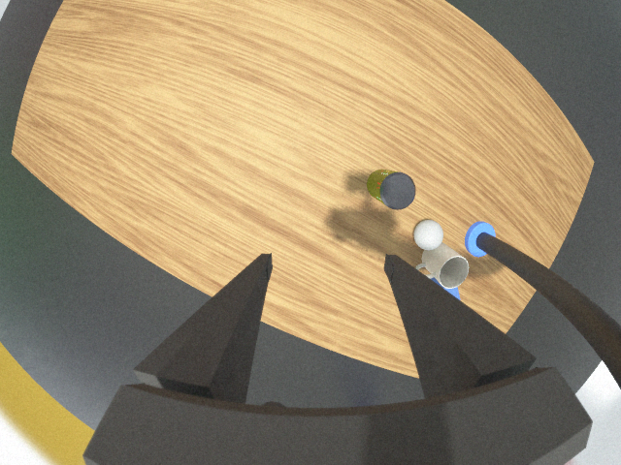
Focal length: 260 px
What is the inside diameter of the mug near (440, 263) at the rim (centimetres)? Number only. 7.2
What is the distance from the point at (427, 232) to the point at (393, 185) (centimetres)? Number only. 15.7
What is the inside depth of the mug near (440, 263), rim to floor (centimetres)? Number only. 9.5
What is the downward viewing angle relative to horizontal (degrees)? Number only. 74
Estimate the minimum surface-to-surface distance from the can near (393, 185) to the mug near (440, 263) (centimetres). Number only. 15.6
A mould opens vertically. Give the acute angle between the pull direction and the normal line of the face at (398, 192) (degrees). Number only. 0
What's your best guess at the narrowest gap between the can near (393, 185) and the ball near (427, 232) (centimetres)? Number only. 8.3
